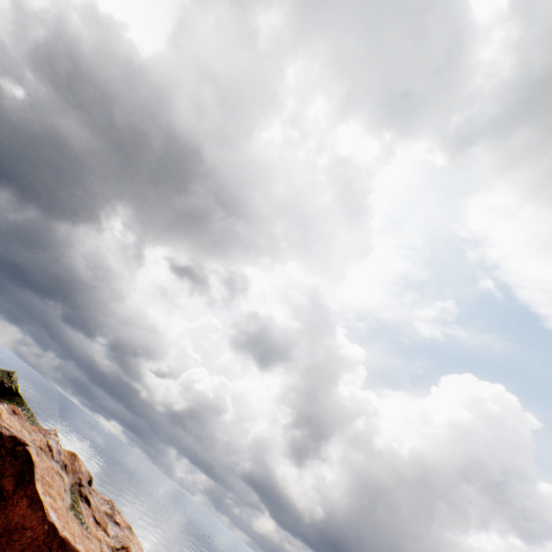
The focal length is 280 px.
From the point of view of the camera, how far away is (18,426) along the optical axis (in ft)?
109

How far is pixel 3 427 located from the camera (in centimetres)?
2833

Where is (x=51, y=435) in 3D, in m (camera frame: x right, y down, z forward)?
(-31.21, 22.11, 38.34)

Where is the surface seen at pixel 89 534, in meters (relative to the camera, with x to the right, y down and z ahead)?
(-24.44, 33.81, 36.12)

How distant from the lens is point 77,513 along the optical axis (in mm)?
36750

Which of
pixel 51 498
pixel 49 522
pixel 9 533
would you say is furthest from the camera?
pixel 51 498

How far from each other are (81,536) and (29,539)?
12.6 meters

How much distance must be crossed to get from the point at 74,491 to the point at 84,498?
261cm

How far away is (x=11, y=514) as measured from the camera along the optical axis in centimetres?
2442

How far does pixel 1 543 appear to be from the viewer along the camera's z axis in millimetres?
23312

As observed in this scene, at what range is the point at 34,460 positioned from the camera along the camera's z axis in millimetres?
27688

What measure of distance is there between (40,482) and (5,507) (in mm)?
4306

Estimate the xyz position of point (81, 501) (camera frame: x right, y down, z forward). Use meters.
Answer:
(-27.61, 32.02, 39.19)

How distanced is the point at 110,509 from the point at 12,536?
24.1 meters

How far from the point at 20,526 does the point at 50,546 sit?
3.41 metres

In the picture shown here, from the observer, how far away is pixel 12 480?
84.8 feet

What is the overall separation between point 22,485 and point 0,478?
6.91 ft

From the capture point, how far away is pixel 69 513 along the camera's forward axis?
112 ft

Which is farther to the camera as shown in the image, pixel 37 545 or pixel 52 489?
pixel 52 489

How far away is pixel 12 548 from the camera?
77.9 feet

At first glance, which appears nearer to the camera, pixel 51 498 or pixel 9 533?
pixel 9 533

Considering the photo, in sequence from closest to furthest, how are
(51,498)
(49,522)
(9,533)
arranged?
(9,533)
(49,522)
(51,498)
